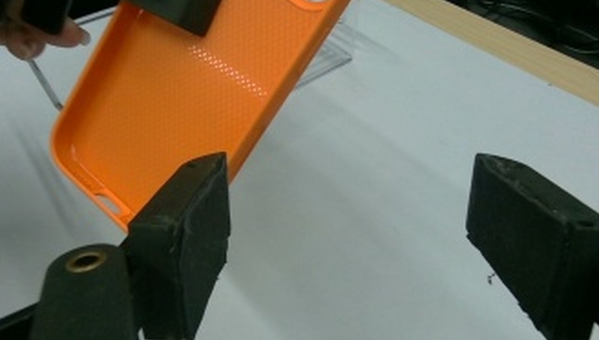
| depth at pixel [0, 134] | 33cm. |
| depth separation pixel [130, 145] to pixel [567, 161] | 14cm. |
| pixel [384, 300] or pixel [83, 293] in front | Pixel [83, 293]. |
| spatial distance pixel [52, 236] to pixel [83, 293] | 25cm. |
